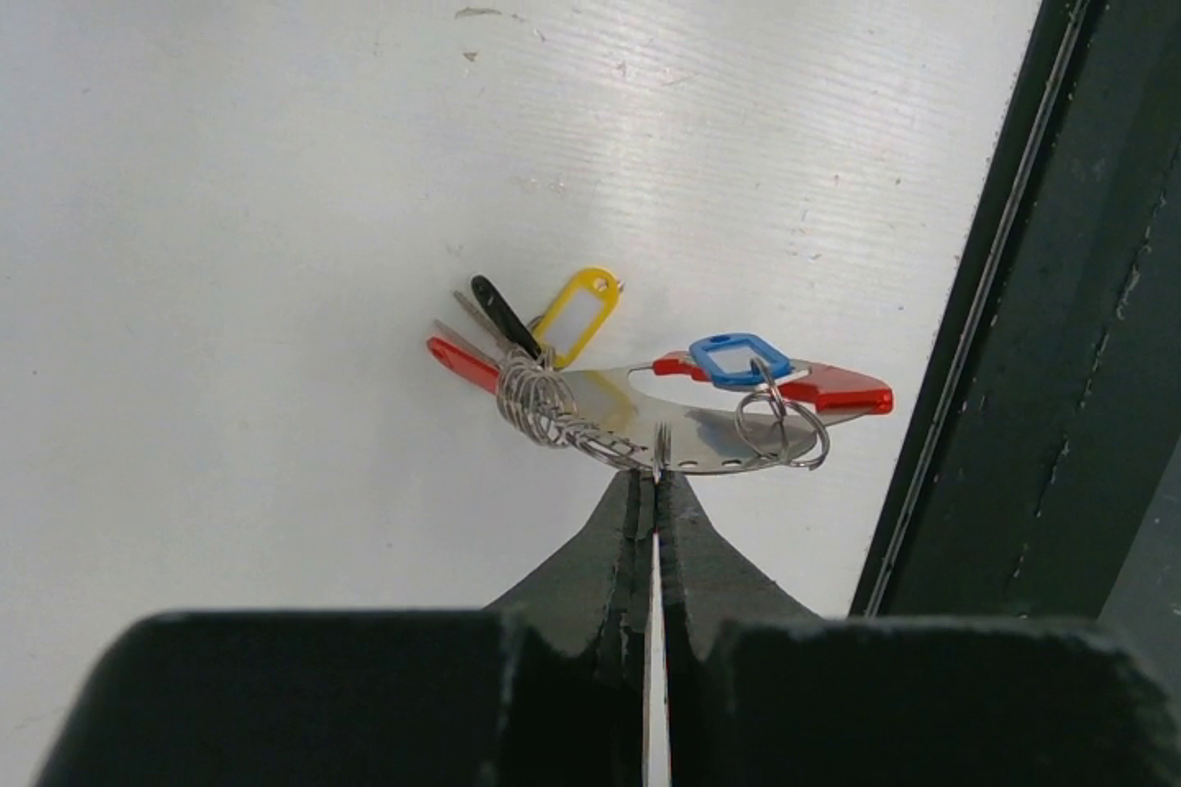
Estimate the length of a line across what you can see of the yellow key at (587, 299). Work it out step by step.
Actual size ≈ 4.2 cm
Opposite edges: (552, 347), (608, 272)
Size in the image = √((608 - 552)² + (347 - 272)²) = 94 px
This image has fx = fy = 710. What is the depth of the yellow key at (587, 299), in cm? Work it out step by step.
Depth = focal length × actual size / size in the image = 710 × 4.2 / 94 = 31.7 cm
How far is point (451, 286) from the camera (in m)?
0.310
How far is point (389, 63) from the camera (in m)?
0.282
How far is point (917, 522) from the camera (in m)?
0.373
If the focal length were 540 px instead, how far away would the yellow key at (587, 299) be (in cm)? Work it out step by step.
Depth = focal length × actual size / size in the image = 540 × 4.2 / 94 = 24.1 cm
